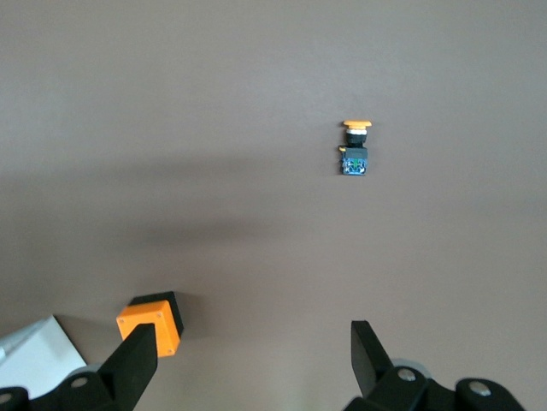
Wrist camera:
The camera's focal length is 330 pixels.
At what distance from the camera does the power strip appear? can't see any power strip
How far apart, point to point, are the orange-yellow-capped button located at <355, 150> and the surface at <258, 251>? approximately 21.7 centimetres
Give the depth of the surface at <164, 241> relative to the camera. approximately 53.0 centimetres
